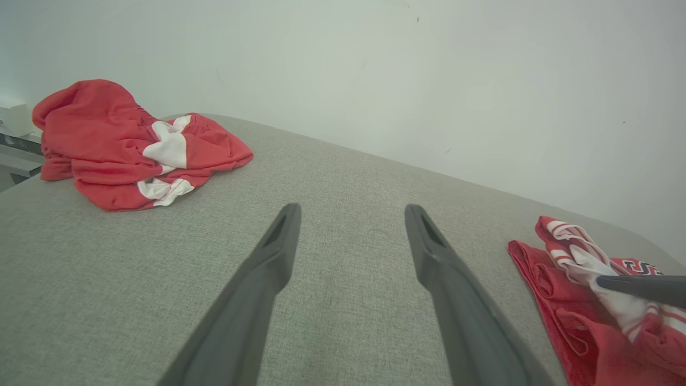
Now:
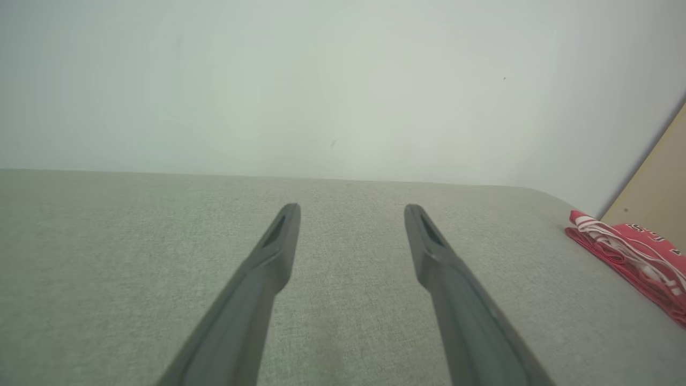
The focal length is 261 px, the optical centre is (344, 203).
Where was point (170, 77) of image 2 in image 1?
[352, 83]
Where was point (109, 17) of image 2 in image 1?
[329, 40]
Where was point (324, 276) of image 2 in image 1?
[452, 220]
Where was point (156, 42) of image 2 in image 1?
[351, 59]
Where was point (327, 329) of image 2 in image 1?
[455, 242]
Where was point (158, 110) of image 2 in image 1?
[338, 104]
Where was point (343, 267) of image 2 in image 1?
[463, 220]
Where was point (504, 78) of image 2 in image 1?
[632, 120]
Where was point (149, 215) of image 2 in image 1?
[352, 165]
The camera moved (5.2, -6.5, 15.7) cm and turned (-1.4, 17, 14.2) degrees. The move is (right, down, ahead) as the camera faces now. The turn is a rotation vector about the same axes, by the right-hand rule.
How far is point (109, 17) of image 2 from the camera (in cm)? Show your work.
In image 1: (329, 40)
Lens distortion: too large to triangulate
Depth ≈ 33.6 cm
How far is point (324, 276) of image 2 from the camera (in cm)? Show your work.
In image 1: (452, 220)
Lens distortion: small
With the camera's turn undone = (452, 220) rotated by (1.4, -17, -14.2) degrees = (370, 197)
Shift in y = 197 − 276 = -79 px
Pixels from centre = 197 − 203 = -6 px
Depth = (focal length × move down − pixels from centre × move ahead) / shift = (261 × (-6.5) − (-6) × 15.7) / (-79) = (-1696.5 − (-94.2)) / (-79) = -1602.3 / (-79) = 20.3 cm
